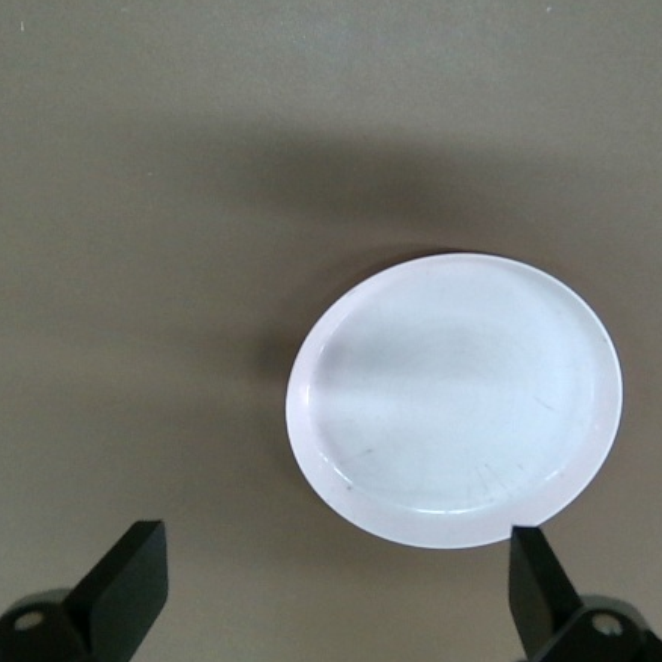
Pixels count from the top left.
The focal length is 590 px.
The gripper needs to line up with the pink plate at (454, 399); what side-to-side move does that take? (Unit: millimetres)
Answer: right: 54
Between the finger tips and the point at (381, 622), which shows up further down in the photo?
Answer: the point at (381, 622)
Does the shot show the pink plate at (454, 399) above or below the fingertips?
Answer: above
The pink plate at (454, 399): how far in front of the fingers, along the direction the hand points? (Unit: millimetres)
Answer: 173
